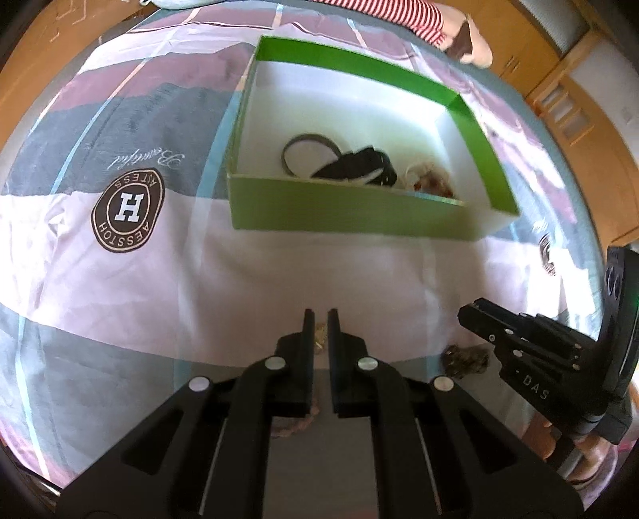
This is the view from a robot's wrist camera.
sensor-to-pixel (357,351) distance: 9 cm
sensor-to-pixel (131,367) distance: 13 cm
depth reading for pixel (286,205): 16 cm
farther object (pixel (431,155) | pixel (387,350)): Pixel (431,155)
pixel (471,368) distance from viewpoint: 20 cm
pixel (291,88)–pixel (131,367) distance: 33 cm
